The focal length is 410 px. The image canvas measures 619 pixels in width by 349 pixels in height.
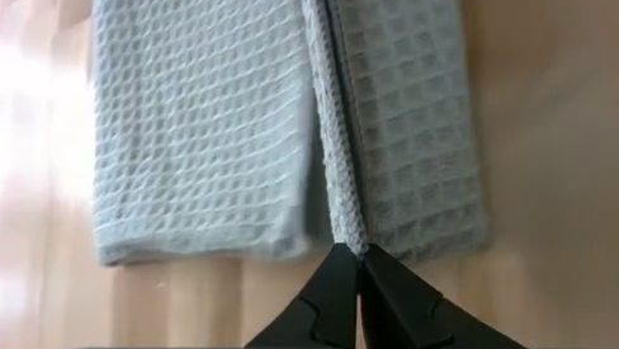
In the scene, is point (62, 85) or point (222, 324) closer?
point (222, 324)

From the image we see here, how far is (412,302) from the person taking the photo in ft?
0.23

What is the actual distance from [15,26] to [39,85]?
7.5 cm

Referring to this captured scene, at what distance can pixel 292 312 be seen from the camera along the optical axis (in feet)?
0.22

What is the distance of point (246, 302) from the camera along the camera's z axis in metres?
0.17

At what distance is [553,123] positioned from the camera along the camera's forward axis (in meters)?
0.12

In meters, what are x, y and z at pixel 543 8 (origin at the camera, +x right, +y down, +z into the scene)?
(0.073, -0.052, 0.129)

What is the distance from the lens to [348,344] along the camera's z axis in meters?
0.06

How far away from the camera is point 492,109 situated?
130 millimetres

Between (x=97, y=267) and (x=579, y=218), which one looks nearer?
(x=579, y=218)

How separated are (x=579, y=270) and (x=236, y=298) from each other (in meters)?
0.13

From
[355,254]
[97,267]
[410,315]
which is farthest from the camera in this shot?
[97,267]

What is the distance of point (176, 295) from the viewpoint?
0.630 ft

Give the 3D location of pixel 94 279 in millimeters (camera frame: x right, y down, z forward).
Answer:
(-118, 58, 223)

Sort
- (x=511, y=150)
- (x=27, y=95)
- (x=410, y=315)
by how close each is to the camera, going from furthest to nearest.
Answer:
(x=27, y=95) > (x=511, y=150) > (x=410, y=315)

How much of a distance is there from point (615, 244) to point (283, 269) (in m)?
0.11

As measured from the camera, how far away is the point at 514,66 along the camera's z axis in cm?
13.0

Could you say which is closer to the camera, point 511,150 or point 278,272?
point 511,150

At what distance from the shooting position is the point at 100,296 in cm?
21.9

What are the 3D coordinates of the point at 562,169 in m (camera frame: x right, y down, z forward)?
(0.072, -0.001, 0.115)

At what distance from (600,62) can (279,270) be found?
0.13 m

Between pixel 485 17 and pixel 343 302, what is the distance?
114 mm

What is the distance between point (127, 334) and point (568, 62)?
0.722 feet
